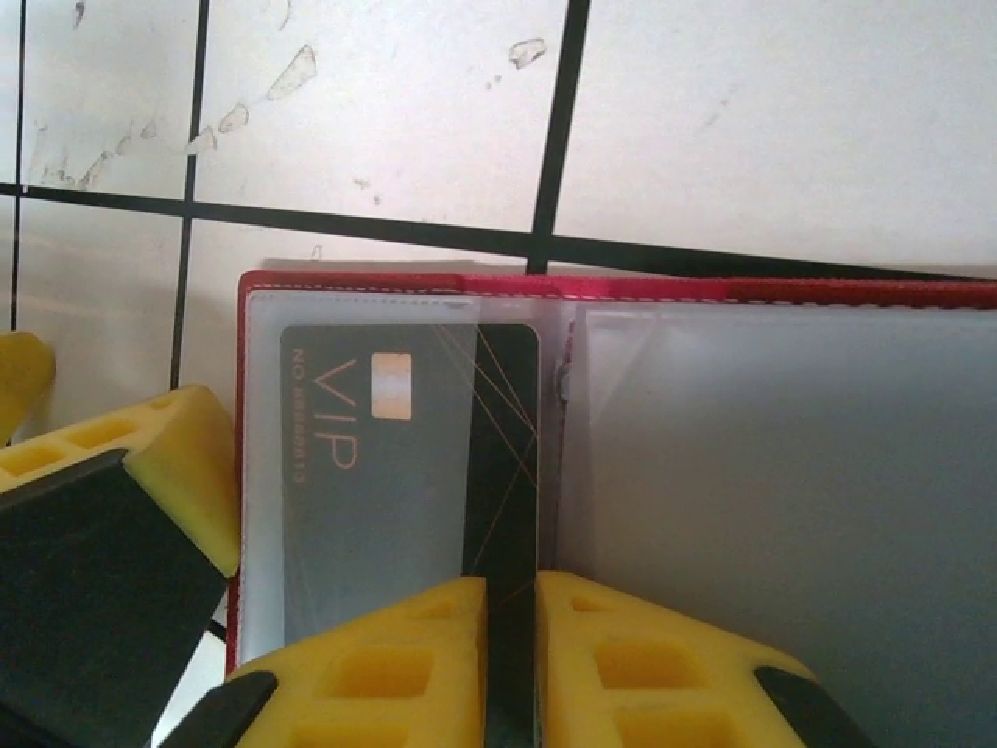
the red card holder located at (623, 287) gripper-relative location = 1.6 centimeters right, 4.5 centimeters up and 1.7 centimeters forward.
